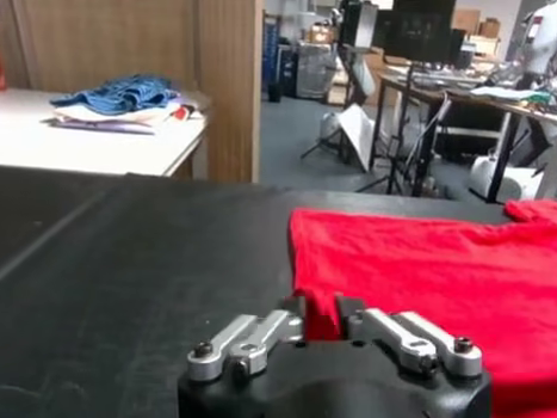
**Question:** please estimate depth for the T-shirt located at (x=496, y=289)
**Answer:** Around 0.37 m.

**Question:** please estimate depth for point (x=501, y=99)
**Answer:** Around 1.69 m.

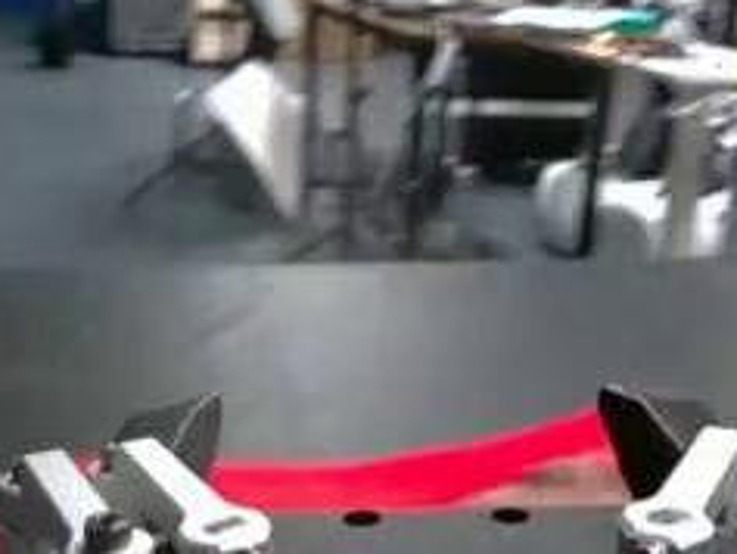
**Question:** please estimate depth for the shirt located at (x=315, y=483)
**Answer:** Around 0.45 m.

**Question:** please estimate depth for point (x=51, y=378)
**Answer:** Around 0.53 m.

